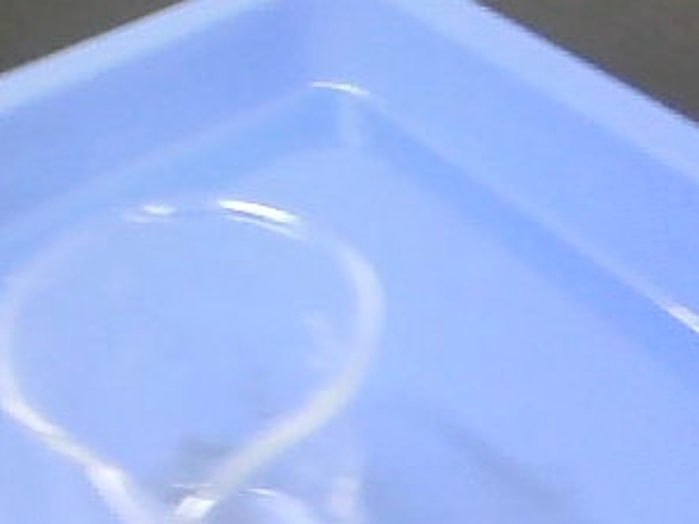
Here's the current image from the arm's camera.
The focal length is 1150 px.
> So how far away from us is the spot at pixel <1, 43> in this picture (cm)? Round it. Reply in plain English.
The camera is separated from the spot at pixel <1, 43> by 38 cm.
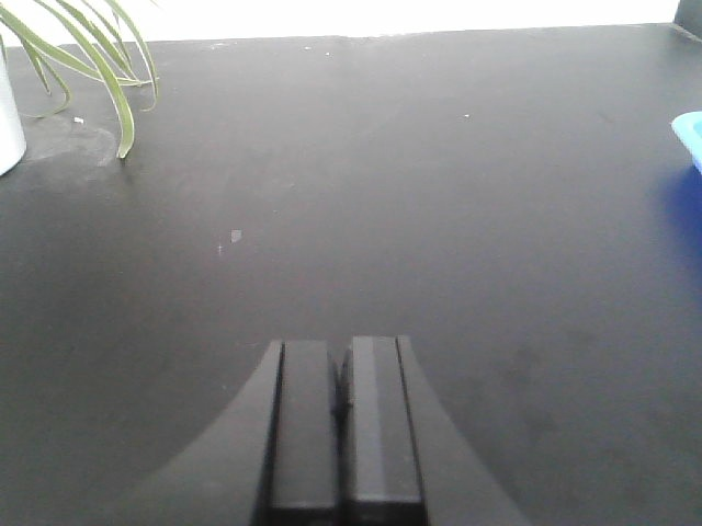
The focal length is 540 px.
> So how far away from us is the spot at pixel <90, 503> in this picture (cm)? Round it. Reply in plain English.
The camera is separated from the spot at pixel <90, 503> by 24 cm.
